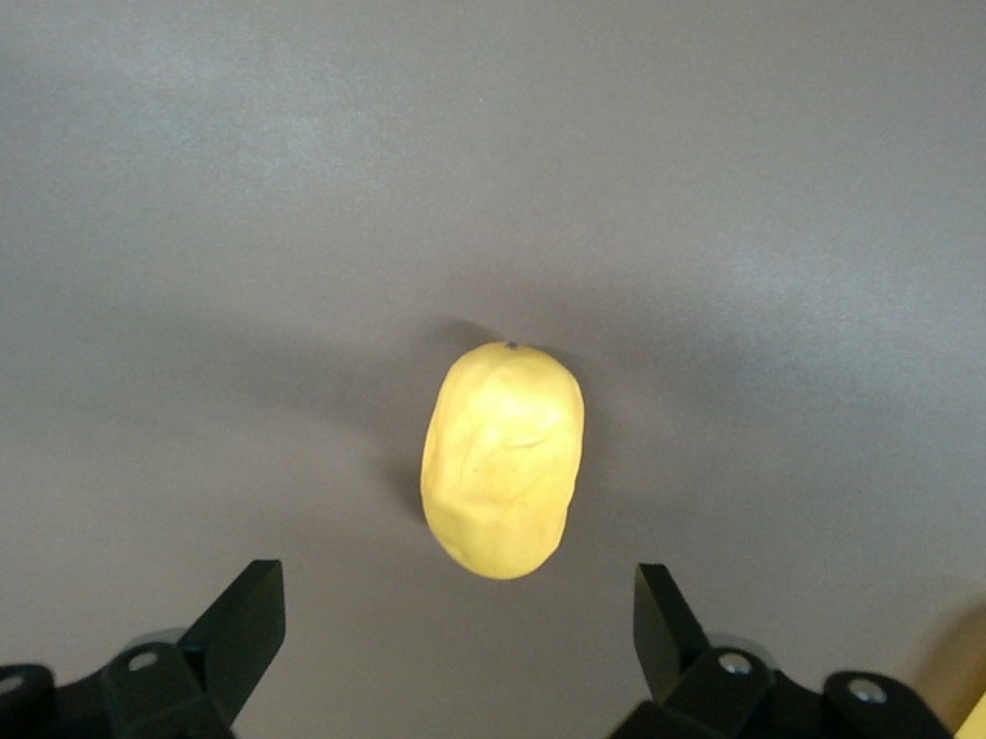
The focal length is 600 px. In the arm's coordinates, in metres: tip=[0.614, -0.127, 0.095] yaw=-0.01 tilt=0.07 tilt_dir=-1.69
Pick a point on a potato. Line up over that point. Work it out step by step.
Potato: at (504, 458)
Where the gripper would land: (468, 537)
Gap right in the picture ~ 0.013 m
Gap up in the picture ~ 0.029 m
Picture right, in the arm's axes = (cos(yaw), sin(yaw)) = (cos(-0.01), sin(-0.01)) = (1.000, -0.010)
Picture up, in the arm's axes = (-sin(yaw), cos(yaw)) = (0.010, 1.000)
Move = gap right * picture right + gap up * picture up = 0.013 * (1.000, -0.010) + 0.029 * (0.010, 1.000) = (0.013, 0.029) m
Goal = tip + move = (0.614, -0.127) + (0.013, 0.029) = (0.627, -0.098) m
Distance to move = sqrt(0.013**2 + 0.029**2) = 0.032 m
Lined up before moving (within 0.02 m)? 0.032 >= 0.02, so no
